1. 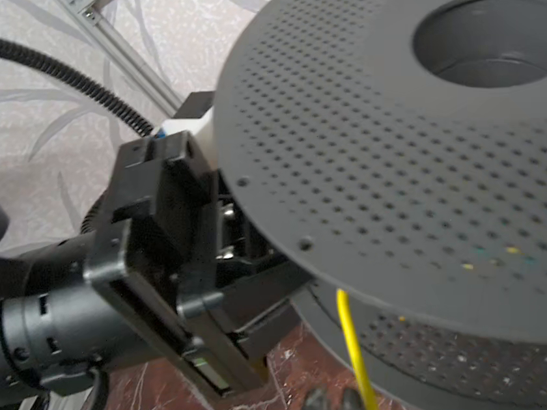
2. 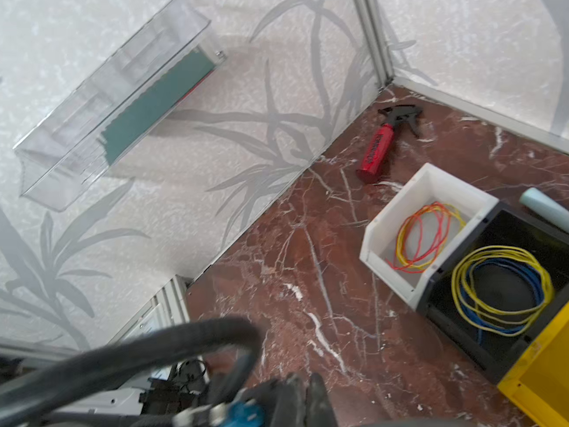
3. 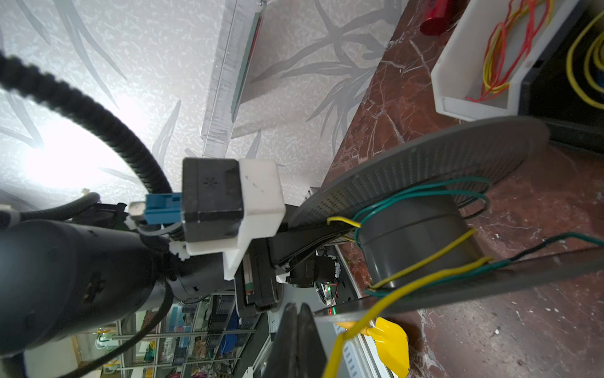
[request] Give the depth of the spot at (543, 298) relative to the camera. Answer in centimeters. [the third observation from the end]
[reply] 9 centimeters
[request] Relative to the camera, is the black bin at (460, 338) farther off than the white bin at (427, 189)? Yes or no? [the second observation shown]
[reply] no
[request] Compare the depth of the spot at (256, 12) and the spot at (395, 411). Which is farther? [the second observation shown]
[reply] the spot at (256, 12)
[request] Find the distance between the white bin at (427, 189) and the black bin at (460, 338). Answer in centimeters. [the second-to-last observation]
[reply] 22 centimeters
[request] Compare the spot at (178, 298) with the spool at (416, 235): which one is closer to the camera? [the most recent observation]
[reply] the spool at (416, 235)
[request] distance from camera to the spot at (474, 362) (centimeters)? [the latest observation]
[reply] 27 centimeters
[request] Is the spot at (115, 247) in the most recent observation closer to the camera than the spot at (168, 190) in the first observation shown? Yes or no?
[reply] yes
